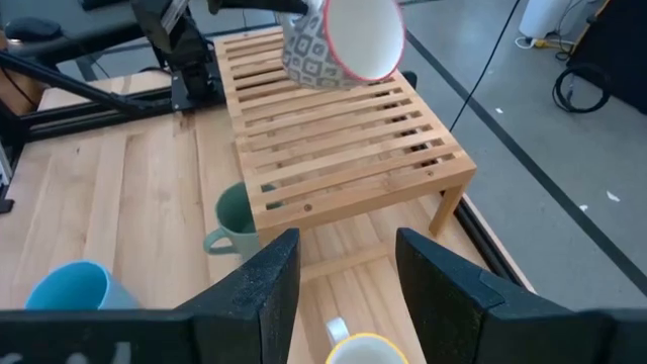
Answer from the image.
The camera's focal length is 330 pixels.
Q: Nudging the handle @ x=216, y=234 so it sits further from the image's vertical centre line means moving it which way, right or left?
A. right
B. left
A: B. left
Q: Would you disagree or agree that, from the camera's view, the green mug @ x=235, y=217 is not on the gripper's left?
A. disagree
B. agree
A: A. disagree
